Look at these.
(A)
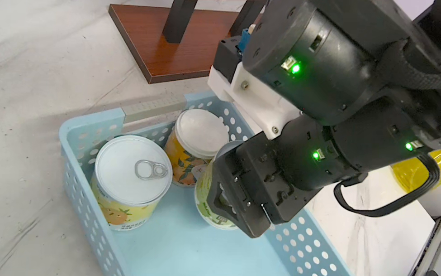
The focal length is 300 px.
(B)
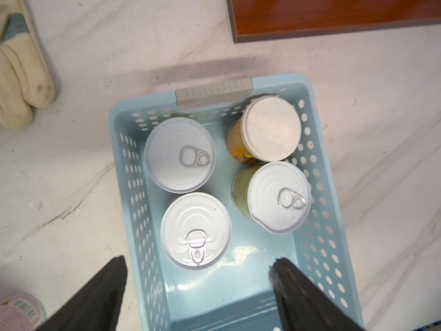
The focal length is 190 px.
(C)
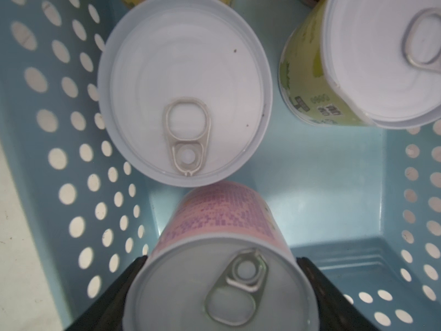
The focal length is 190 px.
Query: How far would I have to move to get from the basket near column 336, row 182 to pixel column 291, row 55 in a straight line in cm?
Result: 10.0 cm
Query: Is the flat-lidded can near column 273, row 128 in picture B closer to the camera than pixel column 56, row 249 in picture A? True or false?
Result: True
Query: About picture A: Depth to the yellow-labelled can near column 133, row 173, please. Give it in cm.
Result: 31.4 cm
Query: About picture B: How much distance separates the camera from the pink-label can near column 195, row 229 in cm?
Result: 19.5 cm
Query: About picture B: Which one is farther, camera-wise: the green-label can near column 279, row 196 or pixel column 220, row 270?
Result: Pixel column 220, row 270
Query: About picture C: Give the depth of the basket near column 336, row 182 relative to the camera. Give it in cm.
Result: 15.0 cm
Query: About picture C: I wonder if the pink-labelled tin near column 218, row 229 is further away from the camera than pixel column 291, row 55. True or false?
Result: False
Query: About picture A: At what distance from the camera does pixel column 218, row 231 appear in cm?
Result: 38.8 cm
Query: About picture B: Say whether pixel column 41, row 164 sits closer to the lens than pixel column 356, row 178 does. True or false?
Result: True
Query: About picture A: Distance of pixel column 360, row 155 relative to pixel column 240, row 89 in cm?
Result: 11.3 cm
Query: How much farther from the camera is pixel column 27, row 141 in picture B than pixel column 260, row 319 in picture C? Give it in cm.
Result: 13.8 cm
